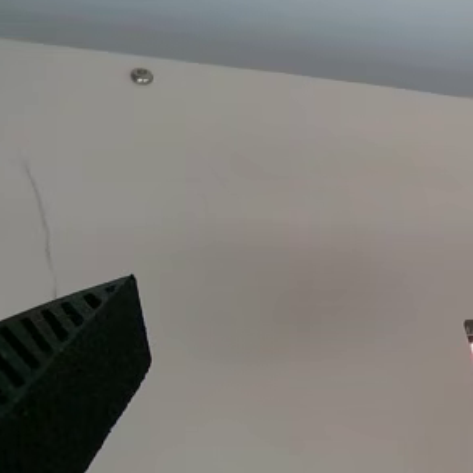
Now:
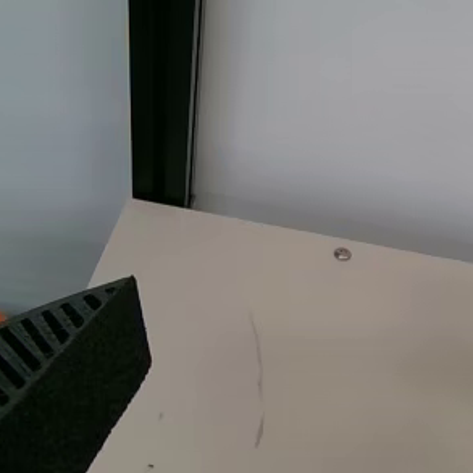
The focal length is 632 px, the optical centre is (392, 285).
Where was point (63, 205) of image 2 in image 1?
out of view
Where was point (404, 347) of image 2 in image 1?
[227, 187]
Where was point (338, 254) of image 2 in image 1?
[136, 76]
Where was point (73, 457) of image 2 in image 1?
on the gripper
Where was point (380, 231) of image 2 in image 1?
[194, 45]
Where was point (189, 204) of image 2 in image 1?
out of view
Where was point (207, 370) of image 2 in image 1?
out of view
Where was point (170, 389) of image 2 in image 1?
out of view
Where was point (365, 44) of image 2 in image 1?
out of view
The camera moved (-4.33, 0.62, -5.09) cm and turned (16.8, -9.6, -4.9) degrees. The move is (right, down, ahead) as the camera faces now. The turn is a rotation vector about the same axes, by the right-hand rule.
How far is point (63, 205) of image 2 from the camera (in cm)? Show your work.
Match in image 1: out of view, so can't triangulate
Depth by eye ≈ 55.3 cm
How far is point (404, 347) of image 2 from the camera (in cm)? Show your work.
Match in image 1: (227, 187)
Lens distortion: small
With the camera's turn undone = (227, 187) rotated by (-16.8, 9.6, 4.9) degrees = (338, 365)
Parallax in x = 338 - 404 = -66 px
Pixels from centre = 338 - 392 = -54 px
Depth = (focal length × move right - pixels from centre × move ahead) / parallax = (632 × (-4.33) - (-54) × (-5.09)) / (-66) = (-2736.56 - 274.86) / (-66) = -3011.42 / (-66) = 45.6 cm
